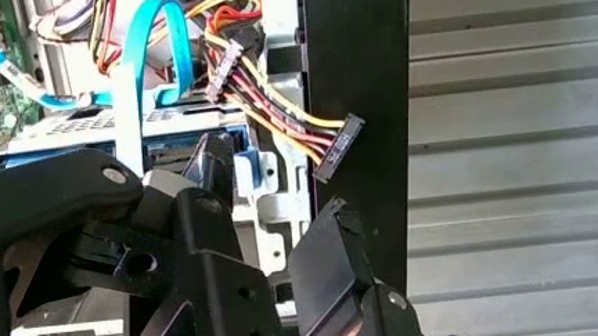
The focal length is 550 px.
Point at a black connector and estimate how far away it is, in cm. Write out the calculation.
Location: (324, 173)
Edge pixels: (318, 180), (357, 118)
Span in pixels = sqrt((357 - 318)^2 + (180 - 118)^2) = 73 px
Physical span ≈ 2.4 cm
Distance = focal length * physical span / span in pixels = 550 * 2.4 / 73 = 18.1 cm
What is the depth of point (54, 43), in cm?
33.9
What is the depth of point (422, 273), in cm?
41.9
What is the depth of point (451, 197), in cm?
39.5
